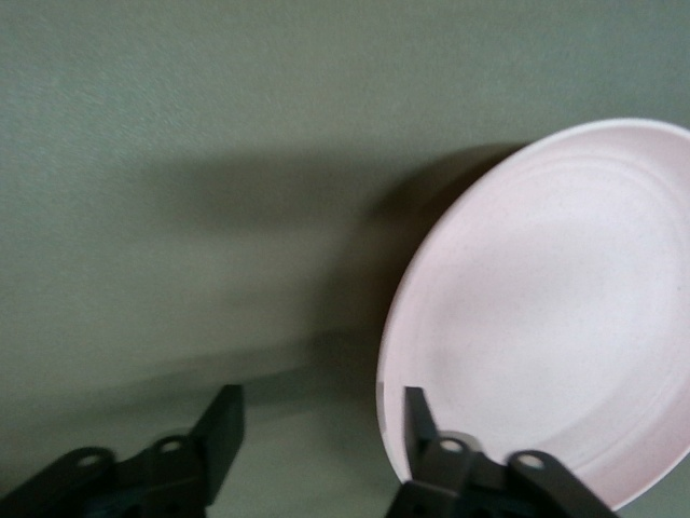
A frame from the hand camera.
the point at (x=647, y=178) depth value - 19.1 cm.
pink plate position in the image - (x=550, y=313)
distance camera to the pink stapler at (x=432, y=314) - Pink stapler not visible.
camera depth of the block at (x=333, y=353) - Not in the image.
